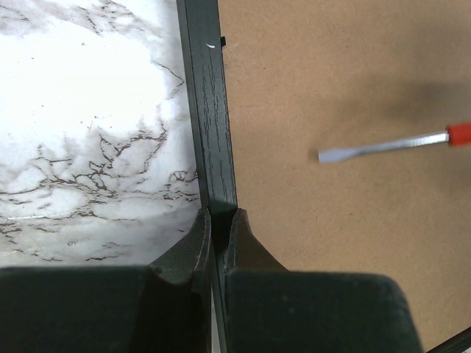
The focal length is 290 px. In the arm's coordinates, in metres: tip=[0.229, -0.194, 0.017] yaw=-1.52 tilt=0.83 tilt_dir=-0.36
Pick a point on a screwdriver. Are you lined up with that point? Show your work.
Screwdriver: at (457, 135)
Spot straight below the gripper: (220, 213)
Offset right in the picture ~ 0.098 m
Offset up in the picture ~ 0.040 m
Picture right, in the arm's axes = (cos(yaw), sin(yaw)) = (cos(-1.52), sin(-1.52)) = (0.051, -0.999)
Picture up, in the arm's axes = (-sin(yaw), cos(yaw)) = (0.999, 0.051)
Move = offset right * picture right + offset up * picture up = 0.098 * (0.051, -0.999) + 0.040 * (0.999, 0.051) = (0.045, -0.096) m
New position = tip + move = (0.229, -0.194) + (0.045, -0.096) = (0.274, -0.290) m
Distance to move = sqrt(0.045**2 + (-0.096)**2) = 0.106 m
Lined up (within 0.02 m)? 0.106 >= 0.02, so no
